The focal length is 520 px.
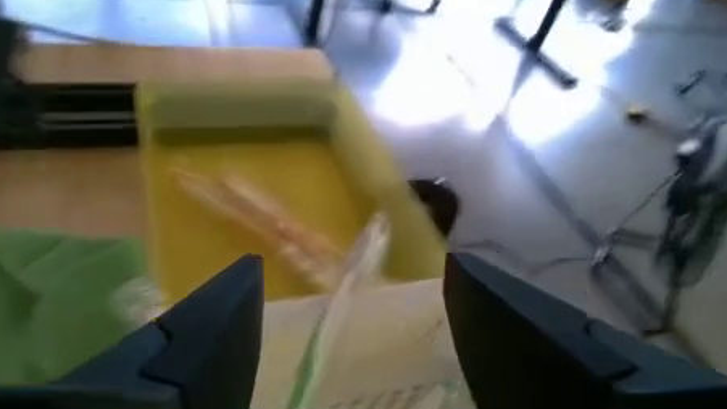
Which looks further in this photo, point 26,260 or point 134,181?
point 134,181

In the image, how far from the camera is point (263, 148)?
1.582 ft

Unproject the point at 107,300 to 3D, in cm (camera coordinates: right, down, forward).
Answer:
(-16.3, 6.1, 31.9)

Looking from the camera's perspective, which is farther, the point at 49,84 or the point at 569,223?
the point at 569,223

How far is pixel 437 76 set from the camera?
2.58m

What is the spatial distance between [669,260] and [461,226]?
59.1 centimetres

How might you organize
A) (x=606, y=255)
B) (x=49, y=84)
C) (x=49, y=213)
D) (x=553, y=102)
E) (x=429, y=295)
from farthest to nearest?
(x=553, y=102), (x=606, y=255), (x=49, y=84), (x=49, y=213), (x=429, y=295)

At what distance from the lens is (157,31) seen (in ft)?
7.50

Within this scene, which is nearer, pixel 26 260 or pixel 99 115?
pixel 26 260

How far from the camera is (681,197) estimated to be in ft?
5.16

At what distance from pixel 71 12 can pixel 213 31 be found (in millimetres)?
651

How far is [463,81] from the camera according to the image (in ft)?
8.50

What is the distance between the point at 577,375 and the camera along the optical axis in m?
0.07

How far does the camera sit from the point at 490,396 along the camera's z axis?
8.9cm

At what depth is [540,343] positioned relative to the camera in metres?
0.07

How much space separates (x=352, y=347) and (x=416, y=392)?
63mm

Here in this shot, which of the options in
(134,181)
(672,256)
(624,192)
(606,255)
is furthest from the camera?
(624,192)

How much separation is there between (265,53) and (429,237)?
13.92 inches

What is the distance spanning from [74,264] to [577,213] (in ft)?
6.34

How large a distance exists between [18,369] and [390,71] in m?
2.35

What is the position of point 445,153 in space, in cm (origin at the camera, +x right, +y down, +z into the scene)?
(31.9, -20.2, 209.6)

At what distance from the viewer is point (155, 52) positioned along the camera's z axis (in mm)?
553

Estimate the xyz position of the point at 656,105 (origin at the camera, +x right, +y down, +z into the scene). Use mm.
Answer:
(1542, -528, 2883)
